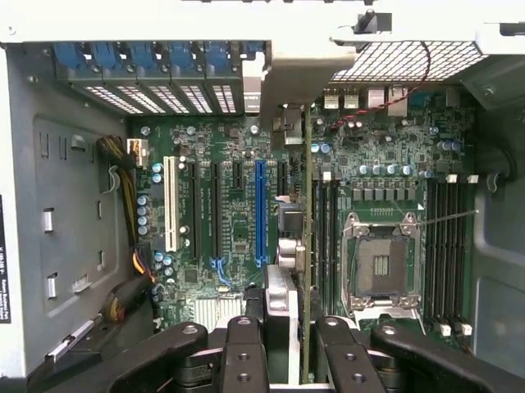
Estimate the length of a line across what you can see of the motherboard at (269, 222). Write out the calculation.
True size ≈ 31.1 cm
Opposite edges: (139, 232), (467, 208)
Size in the image = √((467 - 139)² + (232 - 208)²) = 329 px
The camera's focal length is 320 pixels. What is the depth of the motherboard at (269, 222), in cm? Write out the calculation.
Depth = focal length · true size / size in the image = 320 · 31.1 / 329 = 30.2 cm
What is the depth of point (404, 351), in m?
0.092
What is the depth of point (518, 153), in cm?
26.0
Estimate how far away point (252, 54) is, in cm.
18.7
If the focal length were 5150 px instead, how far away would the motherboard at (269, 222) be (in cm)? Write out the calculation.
Depth = focal length · true size / size in the image = 5150 · 31.1 / 329 = 486.8 cm
